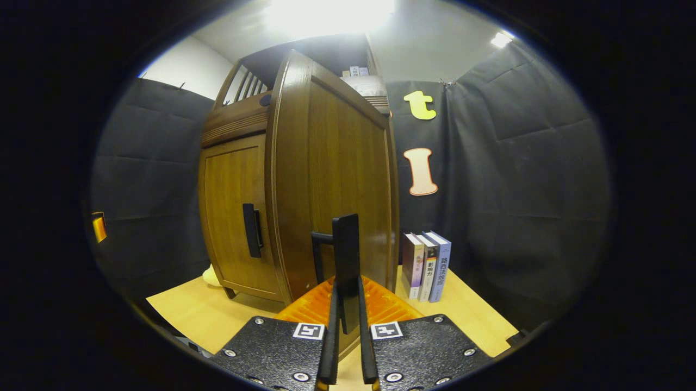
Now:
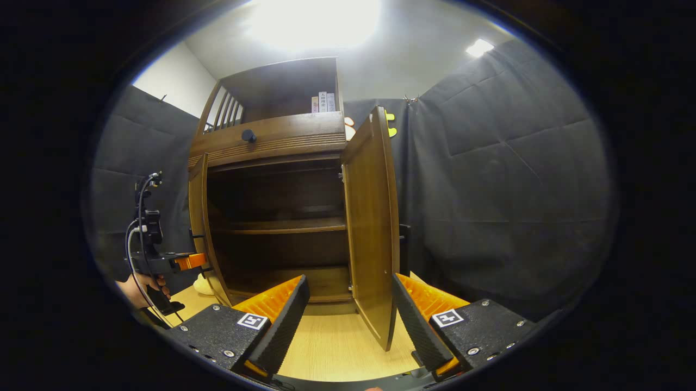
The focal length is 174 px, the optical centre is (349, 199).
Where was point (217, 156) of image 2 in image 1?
[233, 127]
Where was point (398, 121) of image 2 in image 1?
[436, 104]
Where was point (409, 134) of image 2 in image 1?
[449, 117]
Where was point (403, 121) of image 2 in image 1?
[441, 104]
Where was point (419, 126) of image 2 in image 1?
[460, 108]
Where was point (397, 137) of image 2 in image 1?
[436, 119]
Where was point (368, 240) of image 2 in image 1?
moved
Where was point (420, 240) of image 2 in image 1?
[460, 234]
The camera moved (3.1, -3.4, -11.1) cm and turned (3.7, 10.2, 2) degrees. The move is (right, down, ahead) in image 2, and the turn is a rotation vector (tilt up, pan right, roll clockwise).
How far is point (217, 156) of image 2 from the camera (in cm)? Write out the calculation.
Match in image 1: (233, 127)
Lens distortion: too large to triangulate
Estimated depth ≈ 42.8 cm
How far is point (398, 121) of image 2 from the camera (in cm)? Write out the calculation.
Match in image 1: (436, 104)
Lens distortion: too large to triangulate
Estimated depth ≈ 123.3 cm
